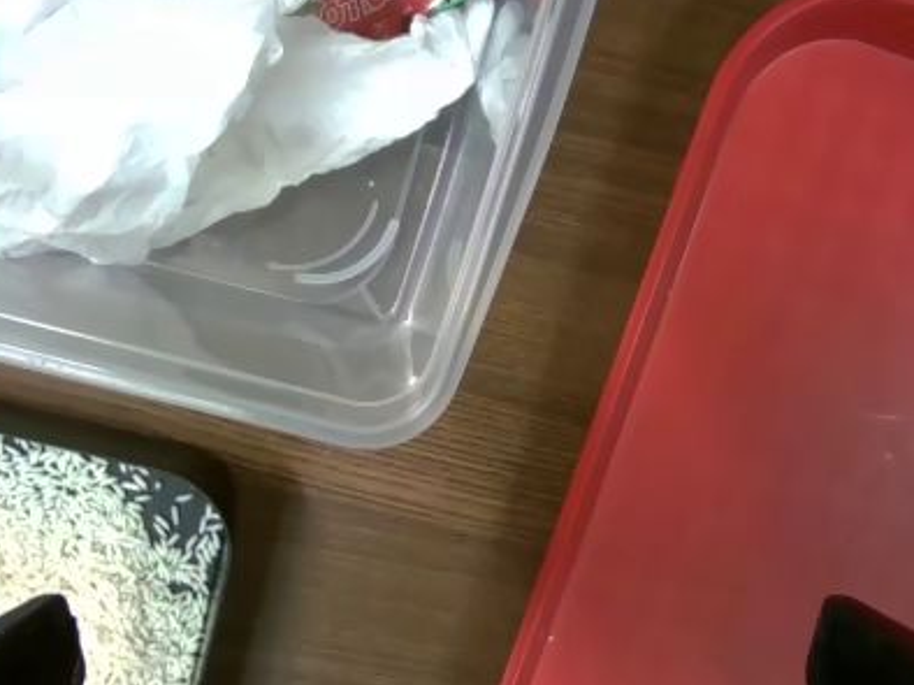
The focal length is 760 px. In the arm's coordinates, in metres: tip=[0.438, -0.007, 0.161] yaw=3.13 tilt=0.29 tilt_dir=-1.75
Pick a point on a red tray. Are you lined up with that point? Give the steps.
Red tray: pixel (891, 435)
Going straight down, the gripper lands at: (425, 383)
Error right in the image ≈ 0.169 m
Error up in the image ≈ -0.019 m
Image right, in the arm's axes = (cos(yaw), sin(yaw)) = (cos(3.13), sin(3.13)) = (-1.000, 0.012)
Image up, in the arm's axes = (-sin(yaw), cos(yaw)) = (-0.012, -1.000)
Move = error right * image right + error up * image up = 0.169 * (-1.000, 0.012) + (-0.019) * (-0.012, -1.000) = (-0.169, 0.021) m
Goal = tip + move = (0.438, -0.007) + (-0.169, 0.021) = (0.269, 0.014) m
Length of the move = sqrt((-0.169)^2 + 0.021^2) = 0.170 m
Lined up (within 0.02 m)? 0.170 >= 0.02, so no
